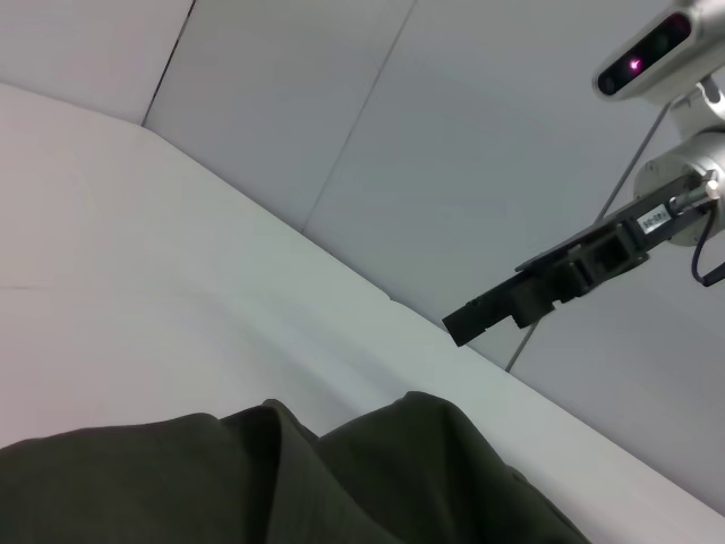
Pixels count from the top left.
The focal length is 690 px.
Is the spot at pixel (629, 491) nearer than 66 in to the camera or not? Write 1 for yes and 0 for no.
1
Is the spot at pixel (216, 68) nearer than 20 in to the camera or not? Write 1 for yes and 0 for no.
0
Is the spot at pixel (621, 181) nearer than 20 in to the camera or not? Write 1 for yes and 0 for no.
0
